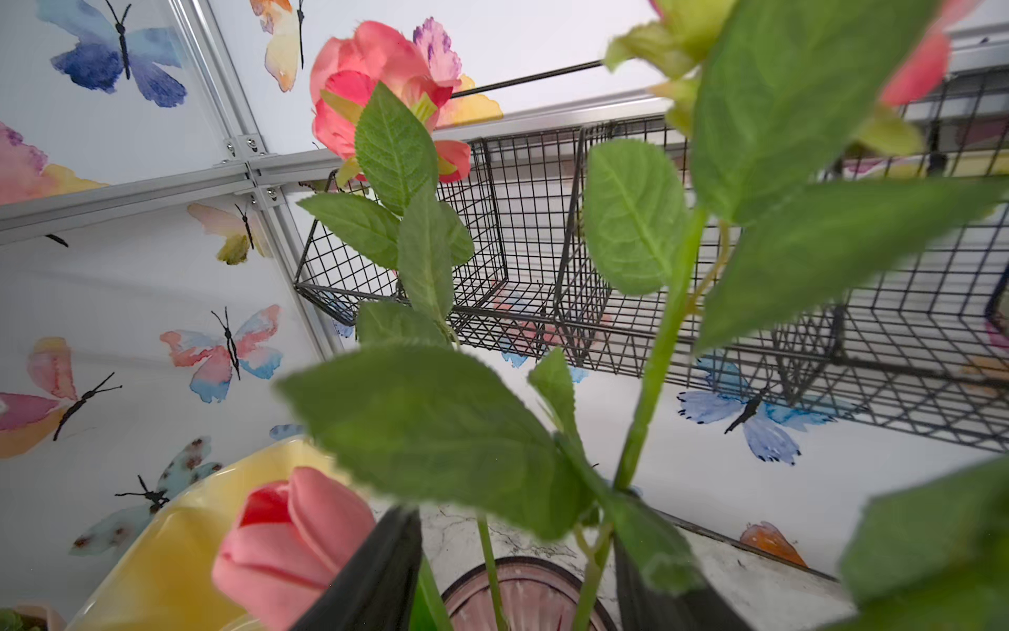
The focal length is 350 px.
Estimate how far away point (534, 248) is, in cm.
36.3
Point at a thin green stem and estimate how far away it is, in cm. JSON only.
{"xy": [495, 586], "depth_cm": 16.9}
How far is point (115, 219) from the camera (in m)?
0.399
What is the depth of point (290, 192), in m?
0.504
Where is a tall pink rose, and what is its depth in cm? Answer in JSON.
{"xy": [373, 58], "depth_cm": 17.2}
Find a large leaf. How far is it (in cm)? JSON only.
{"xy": [397, 156], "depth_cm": 17.2}
